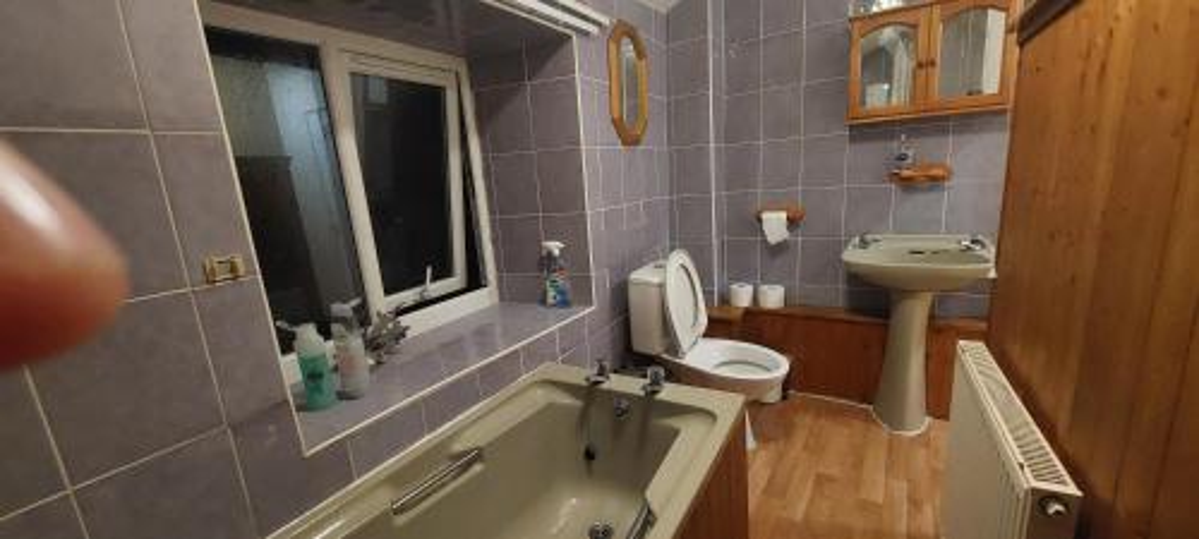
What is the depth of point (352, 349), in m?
1.322
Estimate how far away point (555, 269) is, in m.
2.049
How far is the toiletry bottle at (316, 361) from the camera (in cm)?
124.6
